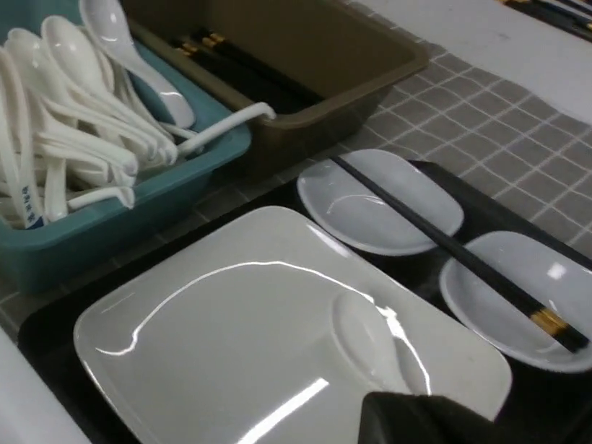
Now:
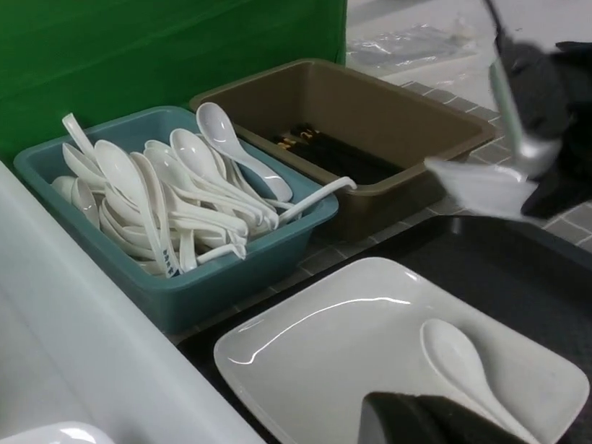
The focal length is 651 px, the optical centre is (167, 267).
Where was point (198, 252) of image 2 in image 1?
[70, 190]
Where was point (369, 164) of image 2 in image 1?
[279, 85]
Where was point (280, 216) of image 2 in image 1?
[179, 147]
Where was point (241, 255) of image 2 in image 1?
[128, 202]
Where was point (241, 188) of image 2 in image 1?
[131, 105]
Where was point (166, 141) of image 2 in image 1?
[37, 31]
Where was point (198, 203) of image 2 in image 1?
[74, 122]
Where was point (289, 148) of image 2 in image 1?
[190, 56]
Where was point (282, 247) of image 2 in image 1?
[179, 190]
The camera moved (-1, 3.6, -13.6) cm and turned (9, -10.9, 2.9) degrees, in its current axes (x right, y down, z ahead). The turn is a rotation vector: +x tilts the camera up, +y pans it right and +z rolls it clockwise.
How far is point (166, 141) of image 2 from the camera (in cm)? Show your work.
Same point in image 1: (37, 31)
Lens distortion: small
With the camera's turn undone = (37, 31) rotated by (-9, 10.9, -2.9) degrees = (157, 148)
Shift in x = 157 − 166 = -9 px, too small to triangulate
Depth ≈ 81.5 cm
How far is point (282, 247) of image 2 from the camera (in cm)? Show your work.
Same point in image 1: (179, 190)
Lens distortion: small
With the camera's turn undone = (179, 190) rotated by (-9, 10.9, -2.9) degrees = (303, 289)
Shift in y = 289 − 247 = 42 px
Pixels from centre = 289 − 267 = 22 px
Depth = (focal length × move down − pixels from centre × move ahead) ÷ shift = (651 × 3.6 − 22 × (-13.6)) ÷ 42 = (2343.6 − (-299.2)) ÷ 42 = 2642.8 ÷ 42 = 62.9 cm
